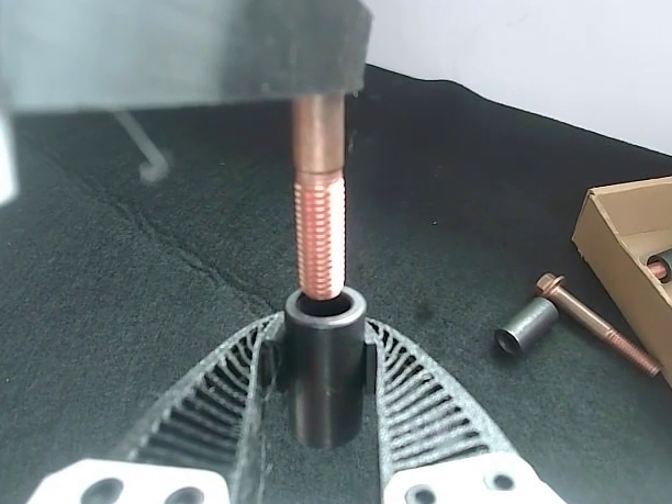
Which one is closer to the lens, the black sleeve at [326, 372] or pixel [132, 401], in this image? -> The black sleeve at [326, 372] is closer to the camera.
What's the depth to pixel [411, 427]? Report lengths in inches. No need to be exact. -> 4 inches.
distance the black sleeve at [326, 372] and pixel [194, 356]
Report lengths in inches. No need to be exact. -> Best guess: 8 inches.
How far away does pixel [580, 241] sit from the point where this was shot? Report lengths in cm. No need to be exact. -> The camera is 32 centimeters from pixel [580, 241].
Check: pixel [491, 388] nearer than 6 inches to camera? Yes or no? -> no
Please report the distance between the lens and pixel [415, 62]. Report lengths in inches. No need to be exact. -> The camera is 19 inches from pixel [415, 62].
